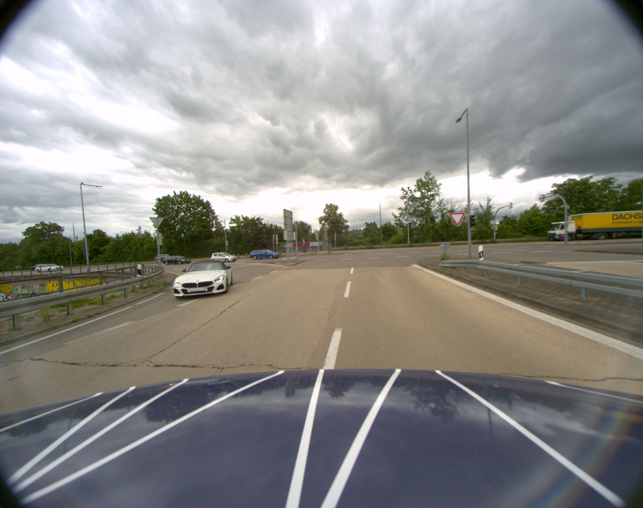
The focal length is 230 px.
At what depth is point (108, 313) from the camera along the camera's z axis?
723 cm

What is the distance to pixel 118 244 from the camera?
2328 inches

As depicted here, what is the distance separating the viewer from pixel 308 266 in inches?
790

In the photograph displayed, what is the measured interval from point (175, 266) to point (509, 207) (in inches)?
2027

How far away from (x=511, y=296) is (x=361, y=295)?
13.7 feet

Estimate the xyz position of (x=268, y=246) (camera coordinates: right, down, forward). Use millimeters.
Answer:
(-13876, -1879, 59609)

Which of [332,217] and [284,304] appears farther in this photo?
[332,217]

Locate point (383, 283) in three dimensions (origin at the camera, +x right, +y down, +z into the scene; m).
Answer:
(2.69, 1.28, 9.82)

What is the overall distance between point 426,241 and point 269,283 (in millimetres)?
40186

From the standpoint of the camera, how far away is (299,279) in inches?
502

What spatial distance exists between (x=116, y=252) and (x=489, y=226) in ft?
285

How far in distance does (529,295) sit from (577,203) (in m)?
50.5

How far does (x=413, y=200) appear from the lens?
151 feet

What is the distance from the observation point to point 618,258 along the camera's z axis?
46.6 feet

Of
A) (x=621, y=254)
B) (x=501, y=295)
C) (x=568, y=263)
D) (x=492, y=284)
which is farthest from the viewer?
(x=621, y=254)

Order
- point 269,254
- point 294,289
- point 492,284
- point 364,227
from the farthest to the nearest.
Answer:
point 364,227
point 269,254
point 294,289
point 492,284

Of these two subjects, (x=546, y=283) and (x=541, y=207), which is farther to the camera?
(x=541, y=207)

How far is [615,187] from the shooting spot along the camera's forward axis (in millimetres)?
36882

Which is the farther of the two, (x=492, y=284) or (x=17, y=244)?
(x=17, y=244)

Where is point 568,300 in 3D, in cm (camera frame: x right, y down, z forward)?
(600, 112, 547)

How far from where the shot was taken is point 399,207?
4656 centimetres

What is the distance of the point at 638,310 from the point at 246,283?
1301 centimetres

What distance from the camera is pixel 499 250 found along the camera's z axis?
24768mm
